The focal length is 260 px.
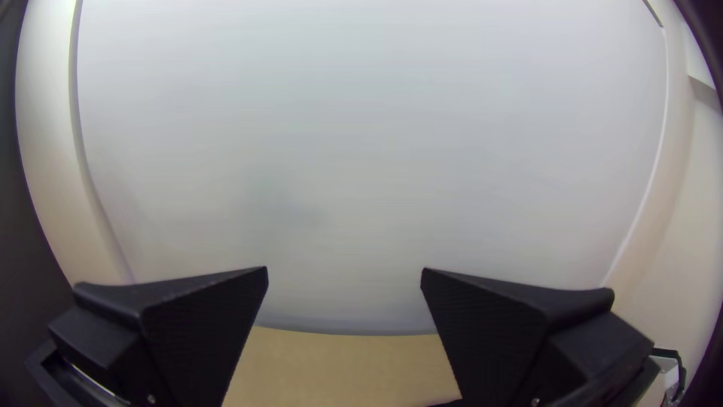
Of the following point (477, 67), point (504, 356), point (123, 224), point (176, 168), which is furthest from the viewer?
point (123, 224)

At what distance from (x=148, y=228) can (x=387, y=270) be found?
608 millimetres

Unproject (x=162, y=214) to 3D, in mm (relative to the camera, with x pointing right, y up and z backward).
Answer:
(-426, -14, -504)

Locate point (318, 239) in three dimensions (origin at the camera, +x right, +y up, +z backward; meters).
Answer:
(-0.051, -0.065, -0.543)

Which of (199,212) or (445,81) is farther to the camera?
(199,212)

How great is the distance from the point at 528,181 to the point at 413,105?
1.067ft

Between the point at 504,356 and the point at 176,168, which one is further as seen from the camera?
the point at 176,168

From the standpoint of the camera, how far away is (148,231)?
52.7 centimetres

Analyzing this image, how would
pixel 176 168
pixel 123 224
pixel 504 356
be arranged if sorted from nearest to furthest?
1. pixel 504 356
2. pixel 176 168
3. pixel 123 224

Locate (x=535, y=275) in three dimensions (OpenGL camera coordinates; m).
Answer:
(0.586, -0.205, -0.617)

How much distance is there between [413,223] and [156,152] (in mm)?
566

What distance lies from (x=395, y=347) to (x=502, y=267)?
0.354 meters

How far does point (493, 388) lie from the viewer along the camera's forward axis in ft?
0.173

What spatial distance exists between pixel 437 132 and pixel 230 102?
0.375 meters

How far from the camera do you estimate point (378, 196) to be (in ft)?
1.627

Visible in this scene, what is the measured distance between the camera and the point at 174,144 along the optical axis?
42.8cm

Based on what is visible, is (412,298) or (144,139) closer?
(144,139)

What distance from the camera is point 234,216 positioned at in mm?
511

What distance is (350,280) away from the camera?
60.1 cm

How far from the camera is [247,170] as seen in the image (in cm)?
46.4

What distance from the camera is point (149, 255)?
0.565m

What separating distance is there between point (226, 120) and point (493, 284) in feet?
1.539

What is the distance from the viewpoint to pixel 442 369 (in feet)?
1.654
